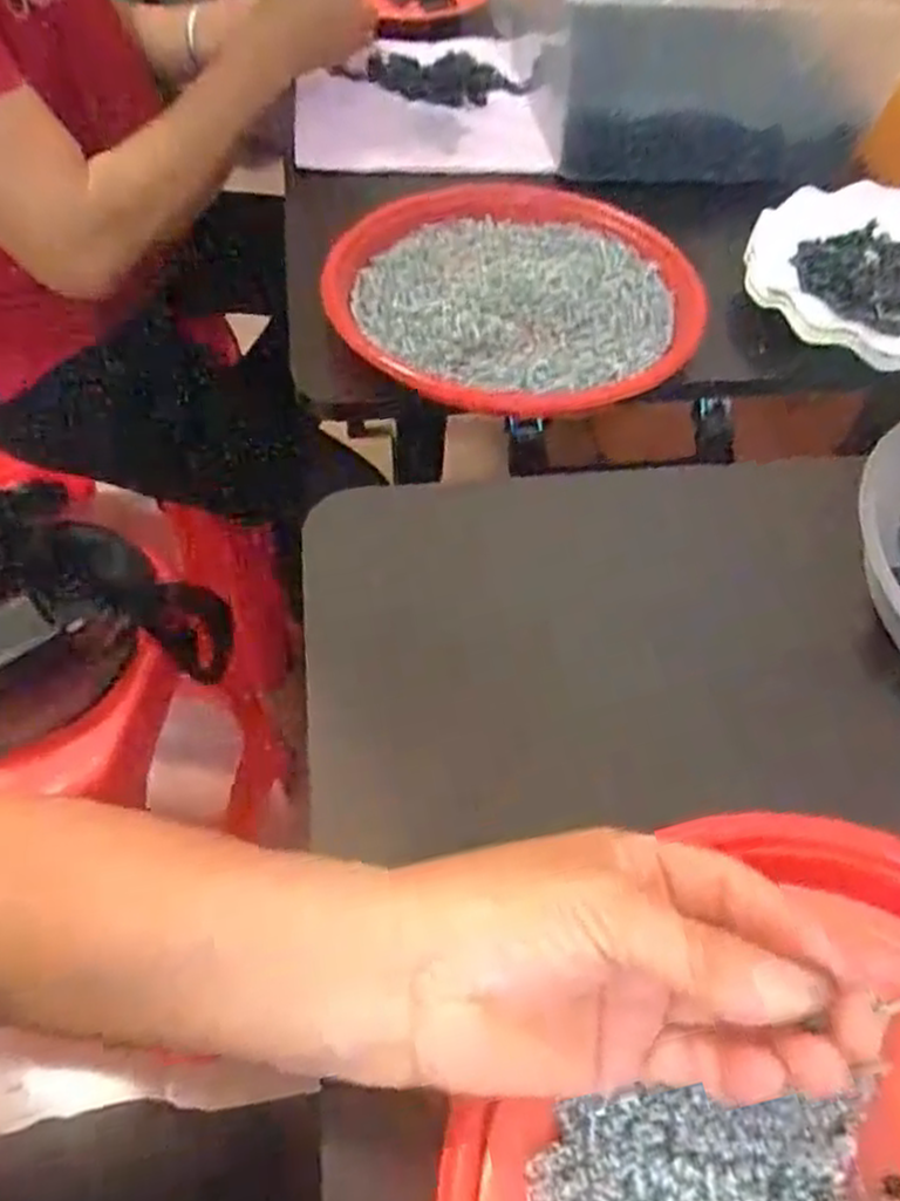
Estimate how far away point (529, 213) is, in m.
0.565
